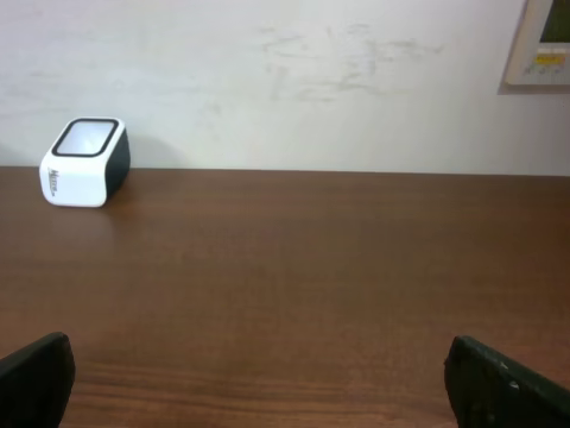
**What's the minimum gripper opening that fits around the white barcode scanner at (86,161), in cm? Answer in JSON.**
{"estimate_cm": 12.1}

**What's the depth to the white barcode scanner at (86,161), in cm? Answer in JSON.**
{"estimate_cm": 49.7}

